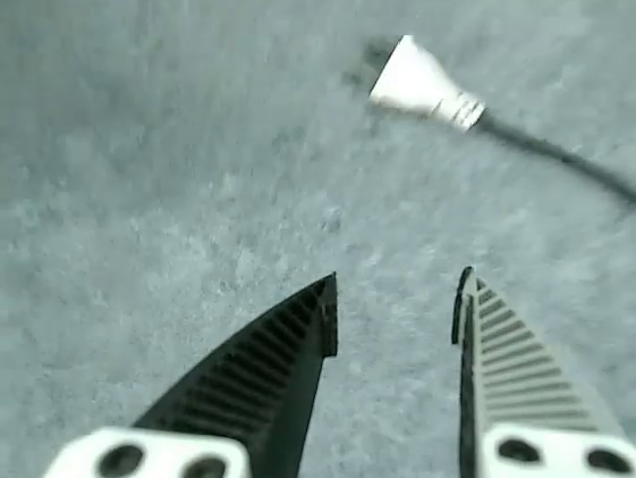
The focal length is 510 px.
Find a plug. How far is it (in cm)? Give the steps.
Pixel: (412, 83)
Endpoints: (364, 61), (466, 92)
Size in the image = √((466 − 364)² + (92 − 61)²) = 107 px
Physical size ≈ 3.9 cm
Depth = focal length × physical size ÷ size in the image = 510 × 3.9 ÷ 107 = 18.6 cm
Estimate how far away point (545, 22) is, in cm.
17.9
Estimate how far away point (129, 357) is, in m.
0.226
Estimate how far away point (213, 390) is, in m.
0.090
